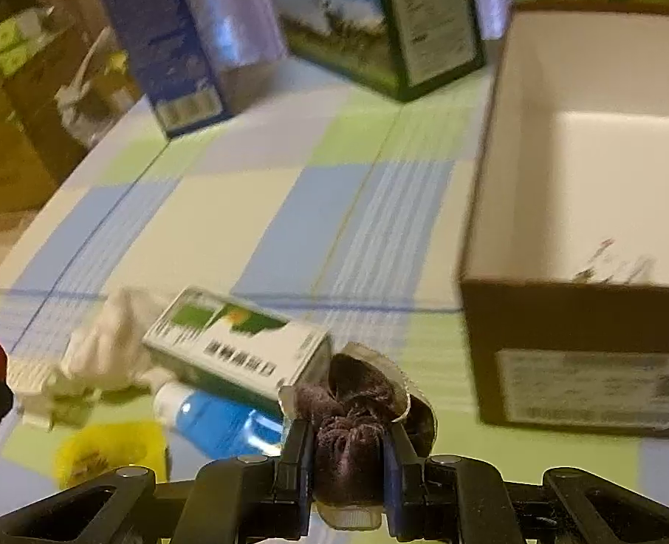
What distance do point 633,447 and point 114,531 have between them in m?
0.276

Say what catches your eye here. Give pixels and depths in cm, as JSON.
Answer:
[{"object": "dark purple velvet pouch", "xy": [351, 419], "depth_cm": 13.2}, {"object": "green carton", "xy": [238, 345], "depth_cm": 34.1}, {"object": "blue tube", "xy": [221, 419], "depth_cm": 32.2}, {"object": "white cloth", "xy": [104, 343], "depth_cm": 35.8}, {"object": "yellow sachet", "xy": [104, 446], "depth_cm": 32.3}, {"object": "milk carton box", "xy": [379, 0], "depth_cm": 49.3}]

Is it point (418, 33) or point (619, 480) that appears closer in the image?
point (619, 480)

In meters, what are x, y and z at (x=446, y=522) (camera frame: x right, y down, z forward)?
(0.019, 0.043, 0.086)

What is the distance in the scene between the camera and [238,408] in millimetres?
329

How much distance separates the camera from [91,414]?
1.231 feet

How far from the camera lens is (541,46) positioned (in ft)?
1.473

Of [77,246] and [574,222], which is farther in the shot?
[77,246]

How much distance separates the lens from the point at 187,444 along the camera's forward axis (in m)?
0.337

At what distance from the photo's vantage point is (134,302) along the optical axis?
1.255ft

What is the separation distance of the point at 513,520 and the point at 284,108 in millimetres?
626

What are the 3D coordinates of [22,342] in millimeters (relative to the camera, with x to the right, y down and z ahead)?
(-297, 63, 464)

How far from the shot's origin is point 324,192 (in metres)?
0.495

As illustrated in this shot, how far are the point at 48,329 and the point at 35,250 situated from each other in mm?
156

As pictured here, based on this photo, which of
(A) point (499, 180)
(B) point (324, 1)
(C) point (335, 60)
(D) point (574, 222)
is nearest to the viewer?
(A) point (499, 180)

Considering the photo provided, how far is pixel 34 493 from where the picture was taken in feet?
1.094

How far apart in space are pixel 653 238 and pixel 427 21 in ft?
1.058

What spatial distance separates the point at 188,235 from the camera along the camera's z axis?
19.97 inches
